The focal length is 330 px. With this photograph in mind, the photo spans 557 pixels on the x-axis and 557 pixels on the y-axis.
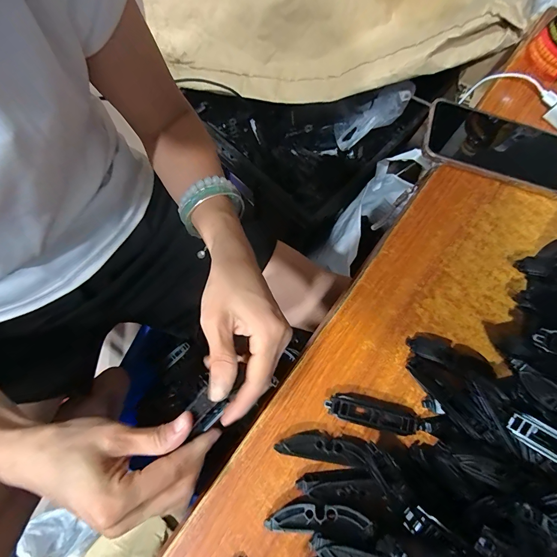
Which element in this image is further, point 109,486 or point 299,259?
point 299,259

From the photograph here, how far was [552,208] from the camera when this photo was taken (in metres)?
0.371

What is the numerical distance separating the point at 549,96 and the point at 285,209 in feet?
1.488

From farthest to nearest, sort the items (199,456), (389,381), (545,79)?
(545,79)
(389,381)
(199,456)

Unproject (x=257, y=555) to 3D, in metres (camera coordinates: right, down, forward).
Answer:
(-0.016, 0.213, 0.253)

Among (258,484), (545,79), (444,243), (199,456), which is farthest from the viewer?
(545,79)

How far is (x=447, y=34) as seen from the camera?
0.524 m

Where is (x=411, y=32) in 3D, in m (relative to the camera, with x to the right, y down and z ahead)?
(0.248, -0.459, 0.614)

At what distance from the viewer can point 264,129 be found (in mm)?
761

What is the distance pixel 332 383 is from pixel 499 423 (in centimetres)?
13.0

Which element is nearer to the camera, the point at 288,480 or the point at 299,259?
the point at 288,480

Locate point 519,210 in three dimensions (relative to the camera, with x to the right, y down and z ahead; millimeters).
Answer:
(267, -75, 365)

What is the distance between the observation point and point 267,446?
0.274 m

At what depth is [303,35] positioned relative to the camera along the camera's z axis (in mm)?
669

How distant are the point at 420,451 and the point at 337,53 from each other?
2.333ft

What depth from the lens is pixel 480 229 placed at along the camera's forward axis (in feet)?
1.162

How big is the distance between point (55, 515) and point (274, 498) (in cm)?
68.7

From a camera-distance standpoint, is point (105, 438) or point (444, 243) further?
point (444, 243)

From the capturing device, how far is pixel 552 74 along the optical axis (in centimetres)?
40.5

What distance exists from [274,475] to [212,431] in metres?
0.070

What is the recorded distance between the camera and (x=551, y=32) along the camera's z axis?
15.43 inches

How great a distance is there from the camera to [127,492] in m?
0.198

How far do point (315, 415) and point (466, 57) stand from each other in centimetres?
60.2
